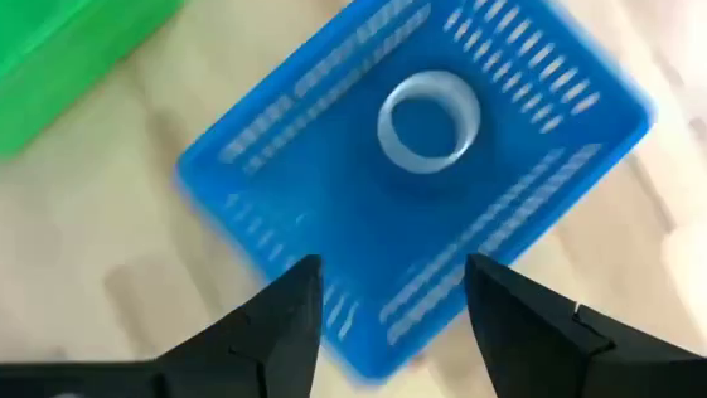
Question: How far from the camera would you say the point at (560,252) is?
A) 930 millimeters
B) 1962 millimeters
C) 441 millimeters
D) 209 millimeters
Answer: D

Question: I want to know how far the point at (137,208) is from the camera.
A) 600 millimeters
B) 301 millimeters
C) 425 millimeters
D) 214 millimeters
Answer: D

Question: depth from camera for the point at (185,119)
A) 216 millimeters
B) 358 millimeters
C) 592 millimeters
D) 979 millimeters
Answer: A

